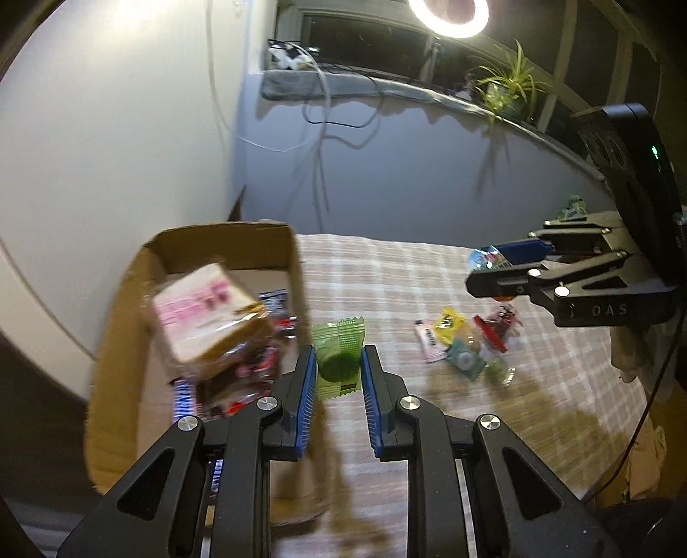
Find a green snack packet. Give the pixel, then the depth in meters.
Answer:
(337, 356), 0.117 meters

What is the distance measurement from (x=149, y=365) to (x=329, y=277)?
219mm

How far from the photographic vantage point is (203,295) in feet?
0.681

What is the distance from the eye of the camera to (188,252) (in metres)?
0.262

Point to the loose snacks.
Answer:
(468, 344)

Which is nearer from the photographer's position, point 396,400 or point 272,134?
point 396,400

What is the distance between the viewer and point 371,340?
10.07 inches

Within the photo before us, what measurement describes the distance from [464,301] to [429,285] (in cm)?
5.1

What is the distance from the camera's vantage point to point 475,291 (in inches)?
5.88

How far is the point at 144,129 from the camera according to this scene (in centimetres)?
19.2

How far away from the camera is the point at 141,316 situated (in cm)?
20.4

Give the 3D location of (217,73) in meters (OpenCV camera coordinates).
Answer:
(-0.215, -0.374, 0.317)

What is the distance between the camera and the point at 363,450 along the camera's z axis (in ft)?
0.597

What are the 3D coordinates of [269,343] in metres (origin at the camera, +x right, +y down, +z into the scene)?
(-0.055, 0.047, 0.203)

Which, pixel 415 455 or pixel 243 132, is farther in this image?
pixel 243 132

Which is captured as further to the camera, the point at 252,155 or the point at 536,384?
the point at 252,155

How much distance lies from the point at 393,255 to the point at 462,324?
0.129 meters

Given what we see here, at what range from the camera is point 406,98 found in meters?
0.515

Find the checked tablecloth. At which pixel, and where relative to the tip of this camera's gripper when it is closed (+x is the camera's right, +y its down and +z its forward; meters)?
[387, 275], offset (0.059, -0.046, 0.187)

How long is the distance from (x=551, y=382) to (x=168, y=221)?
54.4 centimetres
